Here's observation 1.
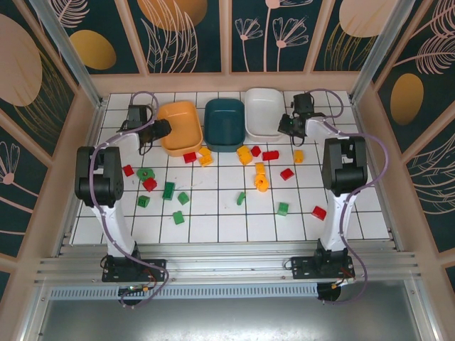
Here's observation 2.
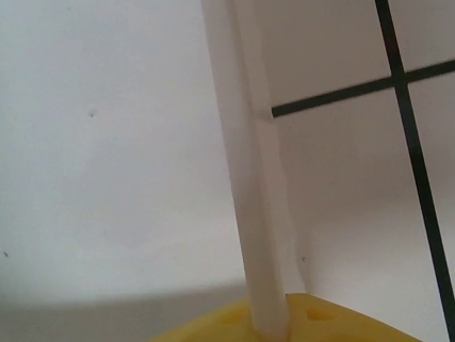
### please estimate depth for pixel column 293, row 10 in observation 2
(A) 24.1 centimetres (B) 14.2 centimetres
(B) 14.2 centimetres

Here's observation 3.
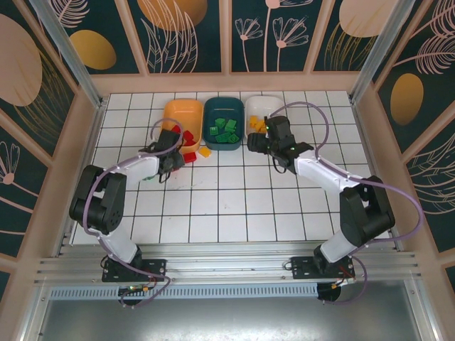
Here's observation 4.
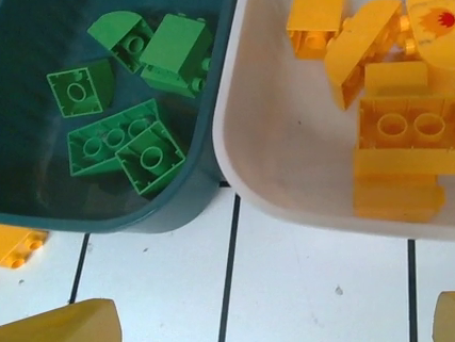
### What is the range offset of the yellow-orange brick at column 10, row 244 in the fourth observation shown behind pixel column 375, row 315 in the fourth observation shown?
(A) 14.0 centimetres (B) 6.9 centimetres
(B) 6.9 centimetres

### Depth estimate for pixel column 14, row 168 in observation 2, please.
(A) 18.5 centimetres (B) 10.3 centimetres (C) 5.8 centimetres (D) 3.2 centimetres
(A) 18.5 centimetres

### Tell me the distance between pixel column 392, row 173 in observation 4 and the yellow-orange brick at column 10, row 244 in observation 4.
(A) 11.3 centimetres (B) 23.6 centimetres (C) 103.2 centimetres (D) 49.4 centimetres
(B) 23.6 centimetres

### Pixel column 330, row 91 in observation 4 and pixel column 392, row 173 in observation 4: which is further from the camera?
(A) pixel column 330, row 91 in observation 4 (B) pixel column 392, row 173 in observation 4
(A) pixel column 330, row 91 in observation 4

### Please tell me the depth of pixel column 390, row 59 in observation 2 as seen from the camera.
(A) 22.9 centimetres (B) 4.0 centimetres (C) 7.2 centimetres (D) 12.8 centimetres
(D) 12.8 centimetres

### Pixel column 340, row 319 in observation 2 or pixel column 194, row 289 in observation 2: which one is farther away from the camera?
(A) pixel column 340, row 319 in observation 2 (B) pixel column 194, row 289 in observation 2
(B) pixel column 194, row 289 in observation 2

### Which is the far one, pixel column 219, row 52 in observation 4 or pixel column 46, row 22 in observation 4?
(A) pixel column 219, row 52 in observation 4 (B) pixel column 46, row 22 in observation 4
(B) pixel column 46, row 22 in observation 4

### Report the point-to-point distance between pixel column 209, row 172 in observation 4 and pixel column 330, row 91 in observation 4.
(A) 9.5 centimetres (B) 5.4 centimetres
(A) 9.5 centimetres

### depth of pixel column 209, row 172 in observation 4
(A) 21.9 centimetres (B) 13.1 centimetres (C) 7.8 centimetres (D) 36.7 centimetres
(A) 21.9 centimetres

